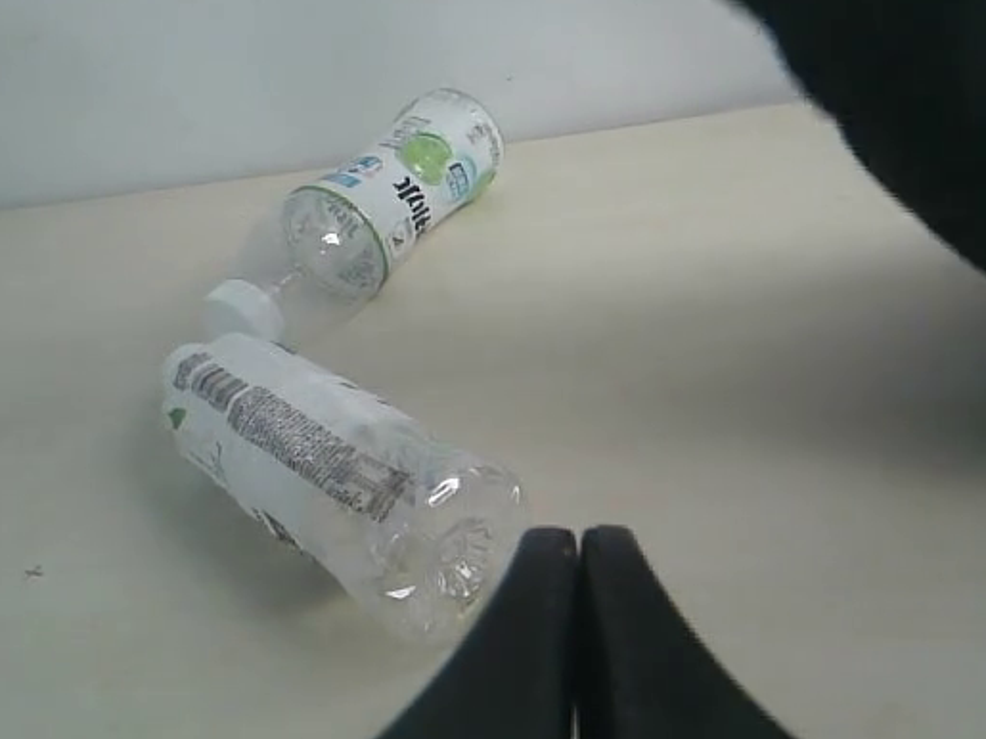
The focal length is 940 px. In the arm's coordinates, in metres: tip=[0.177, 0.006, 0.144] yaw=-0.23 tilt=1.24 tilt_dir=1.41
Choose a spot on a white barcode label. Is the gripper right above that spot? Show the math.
White barcode label: pixel (330, 468)
Spot straight below the gripper: below the image
Offset right in the image ≈ -0.103 m
Offset up in the image ≈ 0.142 m
Image right, in the arm's axes = (cos(yaw), sin(yaw)) = (cos(-0.23), sin(-0.23)) = (0.974, -0.228)
Image up, in the arm's axes = (-sin(yaw), cos(yaw)) = (0.228, 0.974)
Move = offset right × image right + offset up × image up = -0.103 × (0.974, -0.228) + 0.142 × (0.228, 0.974) = (-0.068, 0.162) m
Goal = tip + move = (0.177, 0.006) + (-0.068, 0.162) = (0.109, 0.168) m
Distance to move = √((-0.068)² + 0.162²) = 0.176 m
Lined up (within 0.02 m)? 0.176 ≥ 0.02, so no
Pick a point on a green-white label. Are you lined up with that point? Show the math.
Green-white label: pixel (395, 190)
Spot straight below the gripper: below the image
Offset right in the image ≈ -0.125 m
Offset up in the image ≈ 0.382 m
Image right, in the arm's axes = (cos(yaw), sin(yaw)) = (cos(-0.23), sin(-0.23)) = (0.974, -0.228)
Image up, in the arm's axes = (-sin(yaw), cos(yaw)) = (0.228, 0.974)
Move = offset right × image right + offset up × image up = -0.125 × (0.974, -0.228) + 0.382 × (0.228, 0.974) = (-0.035, 0.401) m
Goal = tip + move = (0.177, 0.006) + (-0.035, 0.401) = (0.142, 0.407) m
Distance to move = √((-0.035)² + 0.401²) = 0.403 m
Lined up (within 0.02 m)? 0.403 ≥ 0.02, so no
